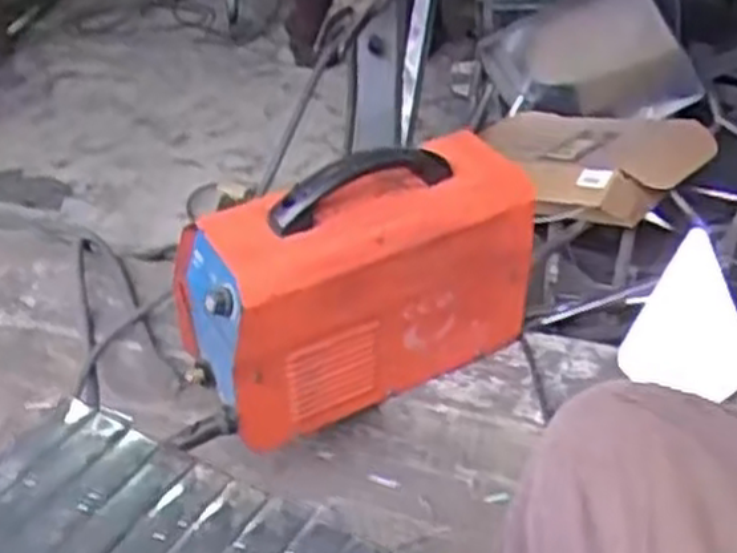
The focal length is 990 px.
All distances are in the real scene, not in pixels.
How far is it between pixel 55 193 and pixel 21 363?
84.7 centimetres

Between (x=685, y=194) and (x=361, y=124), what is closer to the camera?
(x=361, y=124)

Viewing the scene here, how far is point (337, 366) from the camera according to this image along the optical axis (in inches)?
37.26

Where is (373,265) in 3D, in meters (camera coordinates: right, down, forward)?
(0.005, -0.010, 0.891)

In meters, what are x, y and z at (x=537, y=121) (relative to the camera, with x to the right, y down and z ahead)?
(0.274, -0.251, 1.623)

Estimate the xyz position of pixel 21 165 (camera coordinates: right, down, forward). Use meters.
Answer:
(-0.699, -0.224, 1.979)

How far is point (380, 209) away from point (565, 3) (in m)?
0.84

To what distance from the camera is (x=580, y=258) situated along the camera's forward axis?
168.9 cm

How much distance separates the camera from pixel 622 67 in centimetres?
167.8

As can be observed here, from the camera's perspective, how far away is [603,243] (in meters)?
1.65

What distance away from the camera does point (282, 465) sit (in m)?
1.06

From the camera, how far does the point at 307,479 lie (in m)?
1.06

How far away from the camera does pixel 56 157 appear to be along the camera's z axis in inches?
78.26

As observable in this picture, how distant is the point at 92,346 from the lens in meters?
1.06

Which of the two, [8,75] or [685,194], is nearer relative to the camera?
[685,194]

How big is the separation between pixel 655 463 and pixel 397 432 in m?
0.63

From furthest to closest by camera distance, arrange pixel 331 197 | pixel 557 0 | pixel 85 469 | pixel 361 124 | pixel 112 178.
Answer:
pixel 112 178 → pixel 557 0 → pixel 361 124 → pixel 331 197 → pixel 85 469

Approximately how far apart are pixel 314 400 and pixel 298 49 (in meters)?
1.51

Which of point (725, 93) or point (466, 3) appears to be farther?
point (466, 3)

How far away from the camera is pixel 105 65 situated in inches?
91.51

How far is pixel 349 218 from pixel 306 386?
163 millimetres

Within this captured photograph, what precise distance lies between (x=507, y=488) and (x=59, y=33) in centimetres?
186.0

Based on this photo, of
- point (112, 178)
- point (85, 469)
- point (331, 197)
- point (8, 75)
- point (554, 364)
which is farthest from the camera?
point (8, 75)
